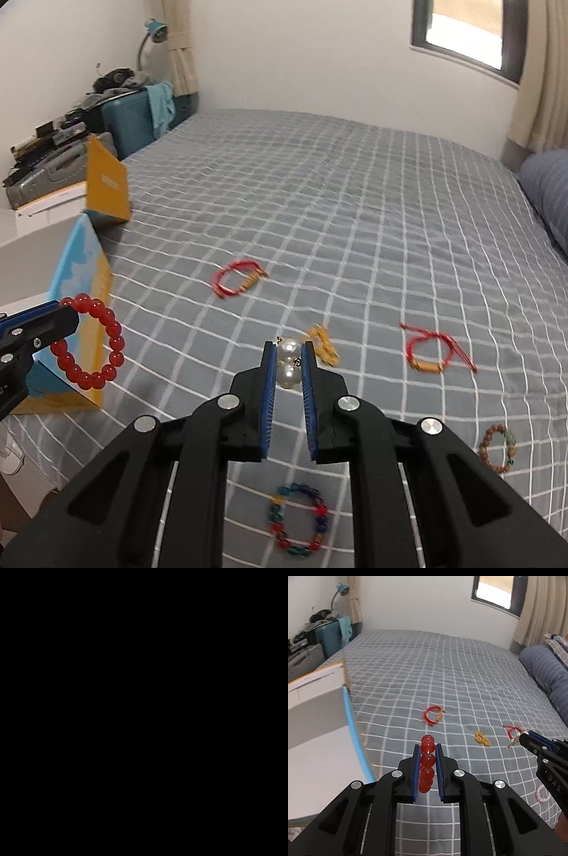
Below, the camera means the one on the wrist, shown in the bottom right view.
Query: Which sits further from the lens, the point at [436, 700] or the point at [523, 685]?
Result: The point at [523, 685].
Query: Which sits further from the lens, the point at [334, 777] or the point at [409, 786]?
Result: The point at [334, 777].
Query: Which sits further from the lens, the point at [403, 719] or the point at [475, 788]?
Result: The point at [403, 719].
Query: Checking: how far is the point at [342, 724] from my camera right now, in centimeters?
Result: 29.5 centimetres.
